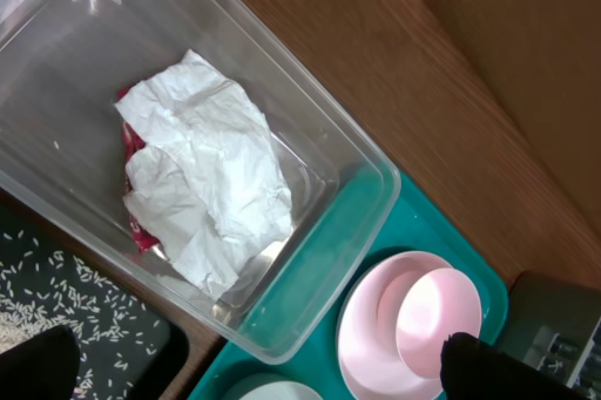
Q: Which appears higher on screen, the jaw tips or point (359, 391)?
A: The jaw tips.
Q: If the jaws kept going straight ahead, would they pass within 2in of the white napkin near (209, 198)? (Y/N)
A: N.
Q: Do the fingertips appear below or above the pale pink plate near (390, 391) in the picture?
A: Above.
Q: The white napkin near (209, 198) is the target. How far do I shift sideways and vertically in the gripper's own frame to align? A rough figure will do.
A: Left 2in; down 2in.
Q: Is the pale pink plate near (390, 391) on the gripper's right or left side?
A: Right.
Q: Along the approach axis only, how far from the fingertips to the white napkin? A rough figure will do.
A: 8in.
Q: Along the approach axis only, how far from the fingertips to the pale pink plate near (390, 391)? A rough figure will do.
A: 9in.
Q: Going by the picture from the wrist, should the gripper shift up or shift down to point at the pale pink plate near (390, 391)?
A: Down.
